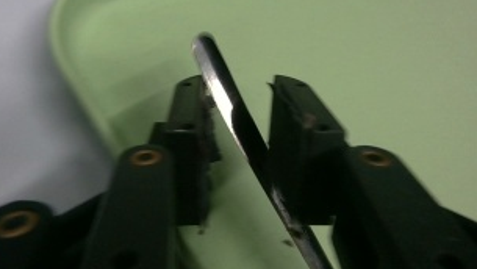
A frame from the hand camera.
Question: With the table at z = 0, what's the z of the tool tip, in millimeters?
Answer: 18 mm

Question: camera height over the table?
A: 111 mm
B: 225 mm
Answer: A

